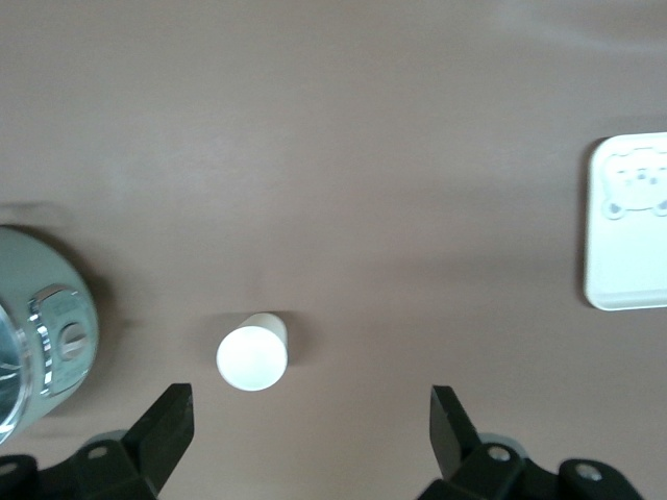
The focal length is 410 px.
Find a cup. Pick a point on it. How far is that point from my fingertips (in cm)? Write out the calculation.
Where the fingertips would meet: at (311, 407), depth ≈ 16.4 cm
Cup: at (253, 355), depth ≈ 45.0 cm
Forward = object depth − fingertip depth = 45.0 − 16.4 = 28.6 cm
Right of the fingertips ≈ -8.2 cm
Down from the fingertips ≈ 5.1 cm
Total distance = √(forward² + right² + down²) = √(28.6² + (-8.2)² + 5.1²) = 30.2 cm
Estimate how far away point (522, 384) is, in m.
0.550
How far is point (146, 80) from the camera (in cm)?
47.9
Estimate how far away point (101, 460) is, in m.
0.104
